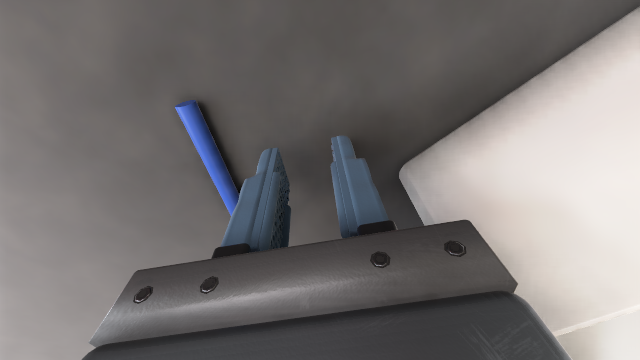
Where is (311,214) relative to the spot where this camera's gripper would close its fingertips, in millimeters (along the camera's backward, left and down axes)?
(-54, 0, 40)

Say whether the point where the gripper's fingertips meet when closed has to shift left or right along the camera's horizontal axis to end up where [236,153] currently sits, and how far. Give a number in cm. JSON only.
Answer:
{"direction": "left", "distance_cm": 5.1}

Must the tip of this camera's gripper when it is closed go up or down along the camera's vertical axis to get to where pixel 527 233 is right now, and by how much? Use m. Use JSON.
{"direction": "down", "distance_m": 0.032}

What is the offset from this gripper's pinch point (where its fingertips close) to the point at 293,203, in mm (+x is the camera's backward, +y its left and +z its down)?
(-46, 15, 30)

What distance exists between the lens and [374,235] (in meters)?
0.067

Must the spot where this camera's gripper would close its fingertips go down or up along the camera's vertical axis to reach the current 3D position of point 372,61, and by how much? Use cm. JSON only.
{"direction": "up", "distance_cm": 5.7}

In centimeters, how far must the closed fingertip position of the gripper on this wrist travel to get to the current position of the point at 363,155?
4.5

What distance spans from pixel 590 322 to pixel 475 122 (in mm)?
114

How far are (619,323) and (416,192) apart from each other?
0.189m

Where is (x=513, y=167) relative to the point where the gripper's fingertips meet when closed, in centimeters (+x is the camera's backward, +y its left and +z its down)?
(3.2, -10.0, 0.5)

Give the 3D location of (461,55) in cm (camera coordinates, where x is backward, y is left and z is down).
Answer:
(-14.2, -8.1, -7.1)

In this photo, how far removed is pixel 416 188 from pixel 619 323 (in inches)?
7.45

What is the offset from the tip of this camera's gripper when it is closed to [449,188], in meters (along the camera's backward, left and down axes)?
(0.015, -0.079, 0.016)

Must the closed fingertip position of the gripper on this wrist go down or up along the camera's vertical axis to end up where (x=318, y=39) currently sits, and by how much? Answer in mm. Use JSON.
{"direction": "up", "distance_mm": 65}

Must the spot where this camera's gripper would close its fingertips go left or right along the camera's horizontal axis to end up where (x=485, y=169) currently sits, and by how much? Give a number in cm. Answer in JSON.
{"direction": "right", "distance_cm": 9.3}

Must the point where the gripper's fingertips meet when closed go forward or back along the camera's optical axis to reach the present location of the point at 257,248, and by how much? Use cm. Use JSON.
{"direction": "back", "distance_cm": 6.8}

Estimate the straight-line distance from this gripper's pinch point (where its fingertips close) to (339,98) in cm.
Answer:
4.3

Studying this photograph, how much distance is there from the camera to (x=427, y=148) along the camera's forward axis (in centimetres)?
17.3

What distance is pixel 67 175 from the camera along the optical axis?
0.580 ft

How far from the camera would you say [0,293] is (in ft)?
0.825
